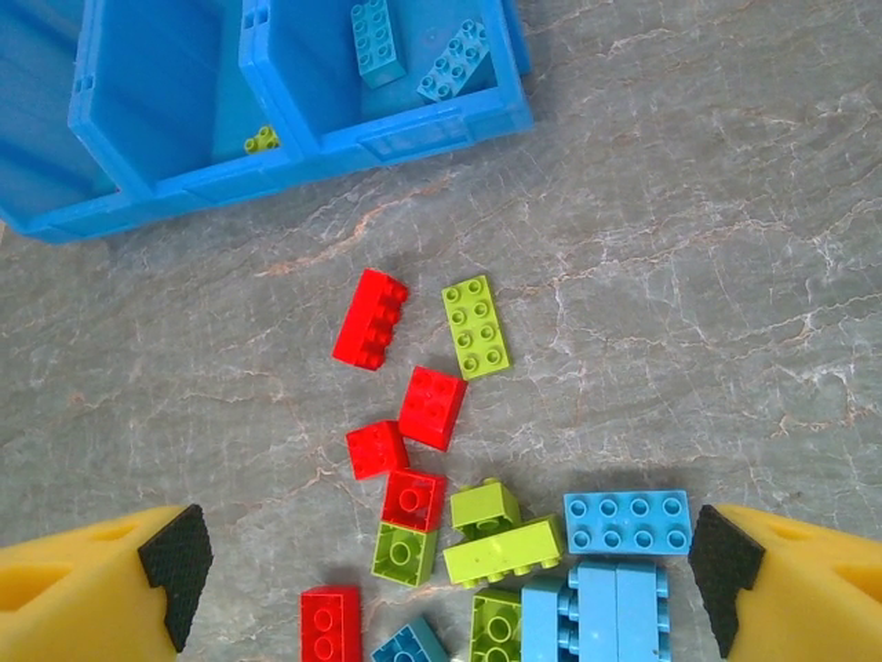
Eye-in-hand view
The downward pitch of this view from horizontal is 65°.
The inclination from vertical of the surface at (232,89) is 89°.
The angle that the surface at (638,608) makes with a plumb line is 89°.
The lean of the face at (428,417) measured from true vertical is 85°.
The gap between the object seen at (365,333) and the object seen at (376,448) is 0.03 m.
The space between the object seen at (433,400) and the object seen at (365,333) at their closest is 0.03 m.
